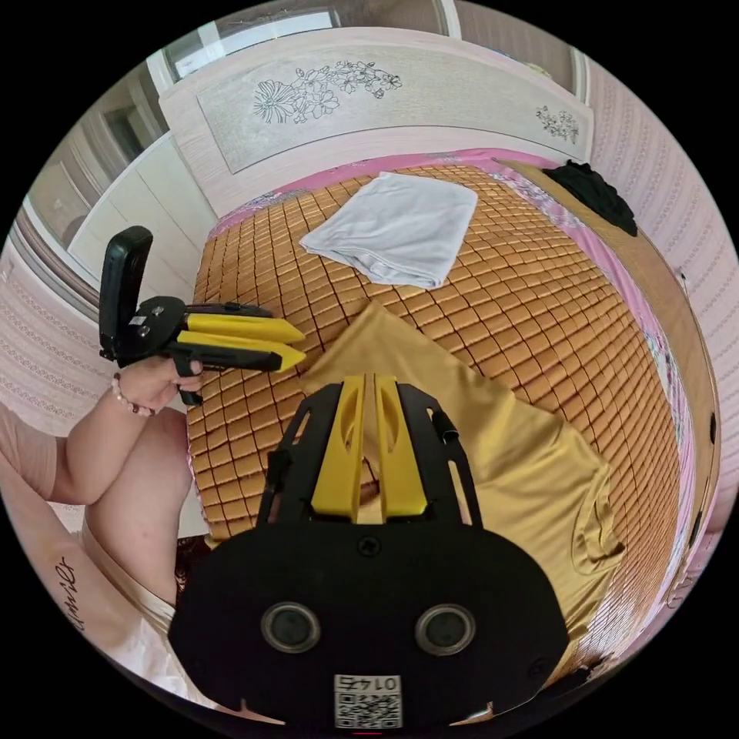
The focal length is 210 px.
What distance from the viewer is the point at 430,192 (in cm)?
33.1

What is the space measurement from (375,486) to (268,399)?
16.4 centimetres

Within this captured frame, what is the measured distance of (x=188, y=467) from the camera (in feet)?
0.788

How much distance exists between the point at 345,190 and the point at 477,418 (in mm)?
560

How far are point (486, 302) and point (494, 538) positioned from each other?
0.292 meters

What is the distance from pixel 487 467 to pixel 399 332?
18.5 centimetres

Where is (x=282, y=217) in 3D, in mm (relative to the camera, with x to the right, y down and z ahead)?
(-210, -376, 396)

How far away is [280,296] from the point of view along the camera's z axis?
0.305 meters

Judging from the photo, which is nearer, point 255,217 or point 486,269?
point 486,269

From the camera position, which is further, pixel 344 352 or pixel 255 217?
pixel 255 217

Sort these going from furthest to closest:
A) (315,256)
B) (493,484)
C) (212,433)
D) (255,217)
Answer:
(255,217) → (315,256) → (212,433) → (493,484)

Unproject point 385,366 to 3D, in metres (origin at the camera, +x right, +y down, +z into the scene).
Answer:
(0.015, -0.015, 0.248)

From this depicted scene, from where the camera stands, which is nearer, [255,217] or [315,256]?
[315,256]

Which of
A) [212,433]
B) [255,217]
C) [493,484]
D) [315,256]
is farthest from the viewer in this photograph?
[255,217]

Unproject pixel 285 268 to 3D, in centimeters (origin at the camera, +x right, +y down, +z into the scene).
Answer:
(-14.8, -18.9, 32.6)

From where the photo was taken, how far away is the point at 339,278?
300 mm

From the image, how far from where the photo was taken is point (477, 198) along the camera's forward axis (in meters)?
0.350

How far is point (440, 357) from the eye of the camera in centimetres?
24.4

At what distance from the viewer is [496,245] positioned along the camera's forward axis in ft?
0.970

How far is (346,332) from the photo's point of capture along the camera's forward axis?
0.874 feet

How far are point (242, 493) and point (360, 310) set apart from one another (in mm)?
279

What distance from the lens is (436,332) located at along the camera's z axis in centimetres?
25.5

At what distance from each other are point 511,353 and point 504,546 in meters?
0.250
